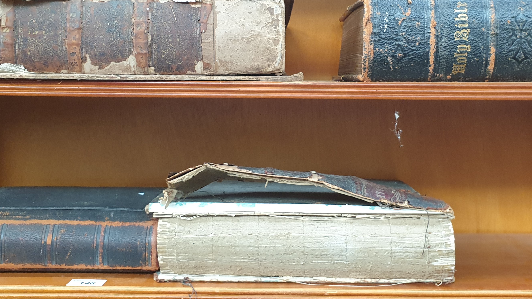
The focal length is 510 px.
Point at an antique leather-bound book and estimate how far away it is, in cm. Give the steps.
Location: (300, 227)
Opposite edges: (149, 210), (453, 237)
Size in the image = sqrt((453 - 149)^2 + (237 - 210)^2) = 305 px
Physical size ≈ 30.9 cm
Distance from the camera = focal length * physical size / size in the image = 510 * 30.9 / 305 = 51.7 cm
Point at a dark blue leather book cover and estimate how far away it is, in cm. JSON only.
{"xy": [29, 230], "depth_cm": 51.8}
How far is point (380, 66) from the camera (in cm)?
50.0
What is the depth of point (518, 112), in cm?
69.8
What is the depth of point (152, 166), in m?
0.698
